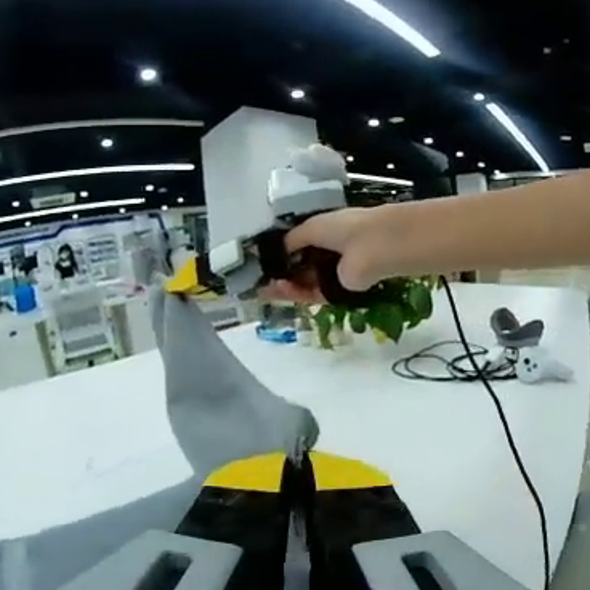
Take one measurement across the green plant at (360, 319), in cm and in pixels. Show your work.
Actual size ≈ 29.6 cm
Endpoints: (318, 331), (432, 299)
Size in the image = √((432 - 318)² + (331 - 299)²) = 118 px
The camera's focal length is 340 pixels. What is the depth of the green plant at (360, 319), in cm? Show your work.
Distance from the camera = focal length × actual size / size in the image = 340 × 29.6 / 118 = 85.3 cm
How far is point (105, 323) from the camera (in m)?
2.36
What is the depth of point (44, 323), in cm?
204.5
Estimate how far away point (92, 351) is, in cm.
226.8
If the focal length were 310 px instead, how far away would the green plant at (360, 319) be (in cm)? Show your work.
Distance from the camera = focal length × actual size / size in the image = 310 × 29.6 / 118 = 77.8 cm
